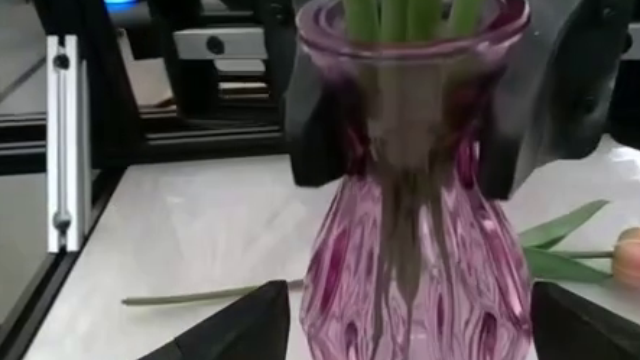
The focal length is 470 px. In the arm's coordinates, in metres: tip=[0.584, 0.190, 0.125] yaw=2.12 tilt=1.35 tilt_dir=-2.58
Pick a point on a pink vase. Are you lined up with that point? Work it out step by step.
Pink vase: at (413, 263)
Spot straight below the gripper: (411, 302)
Error right in the picture ≈ -0.001 m
Error up in the picture ≈ -0.011 m (measured in the arm's xy plane; from this camera angle, the point appears above the landing spot)
Picture right, in the arm's axes = (cos(yaw), sin(yaw)) = (cos(2.12), sin(2.12)) = (-0.522, 0.853)
Picture up, in the arm's axes = (-sin(yaw), cos(yaw)) = (-0.853, -0.522)
Move = error right * picture right + error up * picture up = -0.001 * (-0.522, 0.853) + (-0.011) * (-0.853, -0.522) = (0.010, 0.005) m
Target = tip + move = (0.584, 0.190) + (0.010, 0.005) = (0.594, 0.195) m
Distance to move = sqrt(0.010^2 + 0.005^2) = 0.011 m
Lined up (within 0.02 m)? 0.011 < 0.02, so yes
